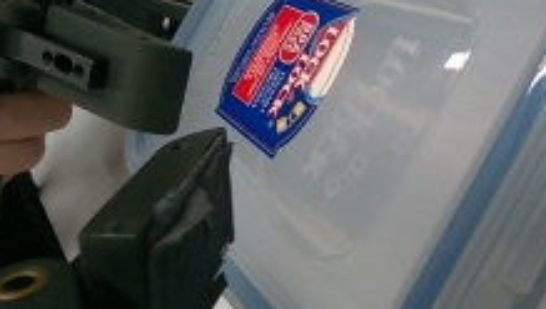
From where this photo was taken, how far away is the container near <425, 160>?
about 8.7 centimeters

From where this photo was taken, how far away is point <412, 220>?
about 8.6 centimeters

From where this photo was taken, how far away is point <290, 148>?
about 11.3 centimeters

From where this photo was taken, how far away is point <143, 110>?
about 13.8 centimeters

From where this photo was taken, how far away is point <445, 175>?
about 8.3 centimeters

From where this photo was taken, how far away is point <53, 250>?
about 31.3 centimeters

